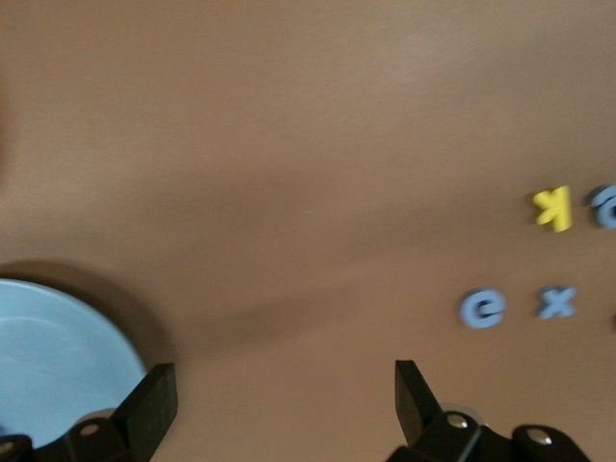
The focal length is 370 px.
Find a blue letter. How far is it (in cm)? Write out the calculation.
Location: (482, 305)
Edge pixels: (460, 308), (503, 308)
Size in pixels = 503 - 460 = 43 px
Physical size ≈ 3.4 cm
Depth = focal length * physical size / size in pixels = 370 * 3.4 / 43 = 29.3 cm
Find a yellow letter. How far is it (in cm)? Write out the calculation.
Location: (554, 204)
Edge pixels: (549, 190), (557, 231)
Size in pixels = sqrt((557 - 549)^2 + (231 - 190)^2) = 42 px
Physical size ≈ 3.2 cm
Depth = focal length * physical size / size in pixels = 370 * 3.2 / 42 = 28.2 cm
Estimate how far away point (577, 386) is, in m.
0.319
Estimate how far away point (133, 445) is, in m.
0.114
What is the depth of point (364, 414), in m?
0.315
